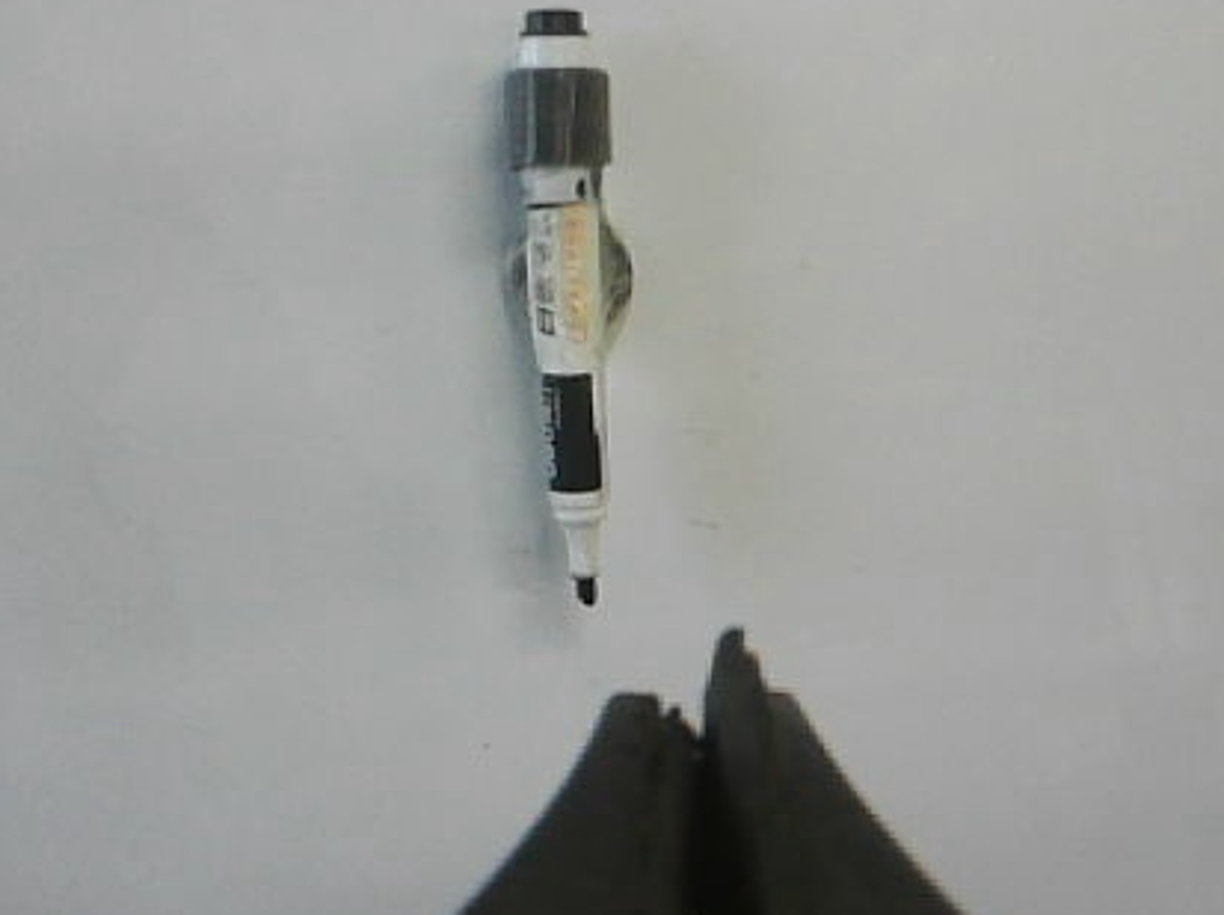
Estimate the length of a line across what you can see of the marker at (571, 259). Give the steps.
True size ≈ 14.3 cm
Opposite edges: (558, 9), (589, 603)
Size in pixels = √((589 - 558)² + (603 - 9)²) = 595 px
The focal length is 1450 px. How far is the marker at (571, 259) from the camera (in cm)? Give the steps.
Distance = focal length · true size / size in pixels = 1450 · 14.3 / 595 = 34.8 cm
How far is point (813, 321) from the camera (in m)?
0.36
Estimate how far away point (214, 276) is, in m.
0.35
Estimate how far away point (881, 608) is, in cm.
38.6
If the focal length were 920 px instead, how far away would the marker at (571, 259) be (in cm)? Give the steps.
Distance = focal length · true size / size in pixels = 920 · 14.3 / 595 = 22.1 cm
